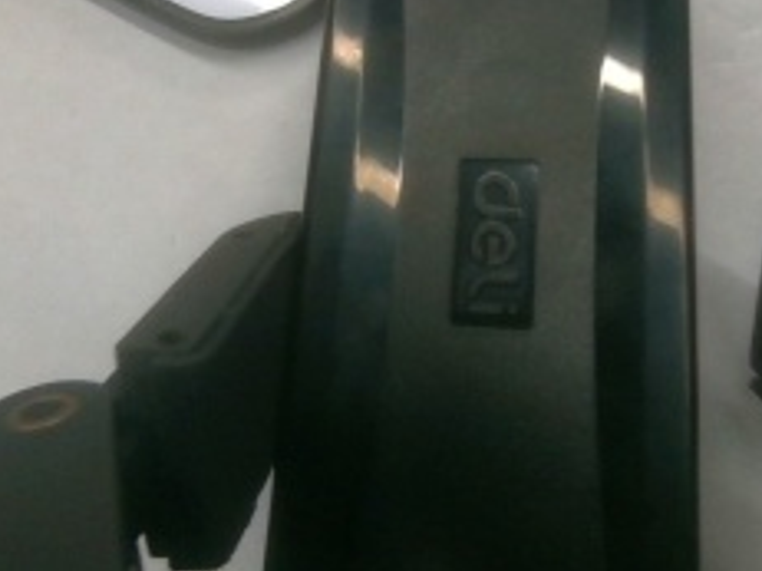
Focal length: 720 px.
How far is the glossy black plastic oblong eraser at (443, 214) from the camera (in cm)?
9.0
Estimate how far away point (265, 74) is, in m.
0.13
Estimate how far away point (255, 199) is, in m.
0.12
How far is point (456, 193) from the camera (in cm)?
9.4
